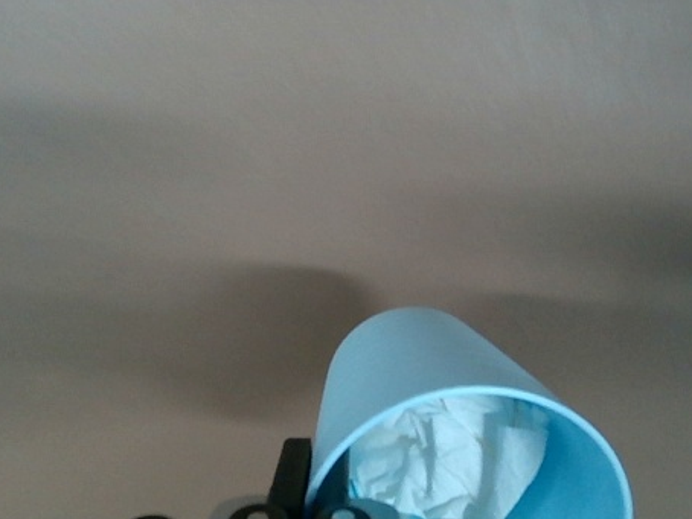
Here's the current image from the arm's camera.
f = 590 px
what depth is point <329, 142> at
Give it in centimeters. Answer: 25.2
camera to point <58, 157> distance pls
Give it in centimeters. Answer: 24.9
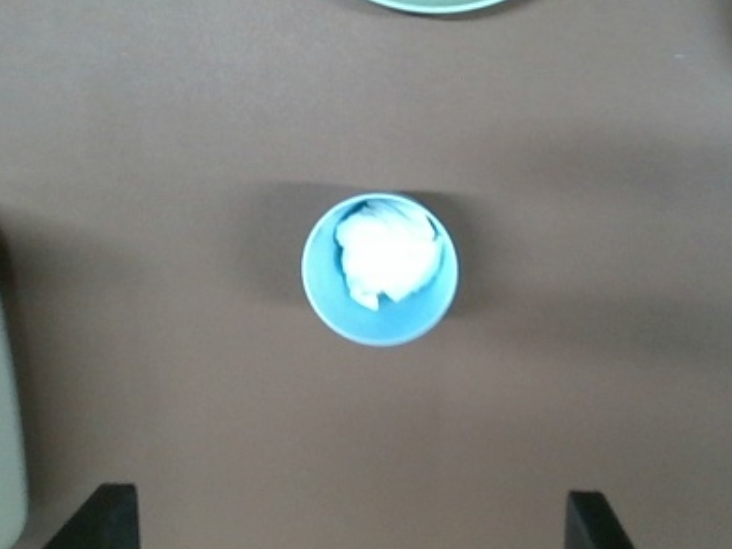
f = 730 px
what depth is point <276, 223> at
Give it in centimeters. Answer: 44.1
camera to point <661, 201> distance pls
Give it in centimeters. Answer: 41.7
